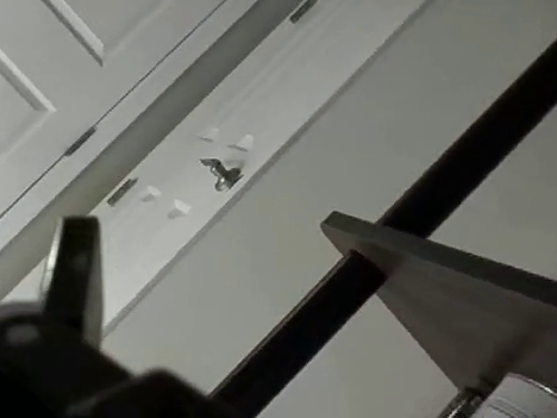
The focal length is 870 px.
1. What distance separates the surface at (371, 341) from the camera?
1.281 m
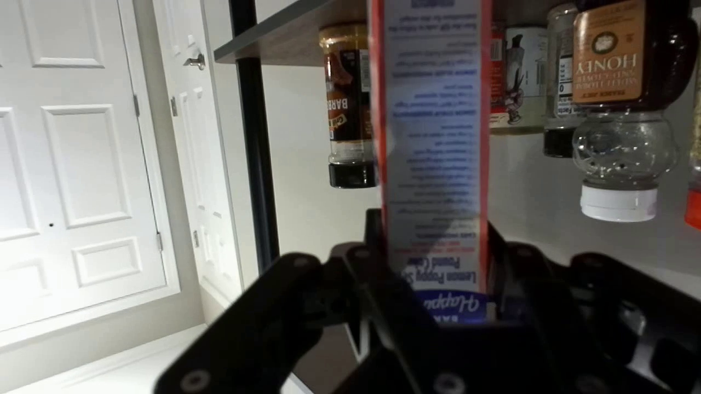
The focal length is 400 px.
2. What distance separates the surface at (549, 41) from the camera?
0.323 m
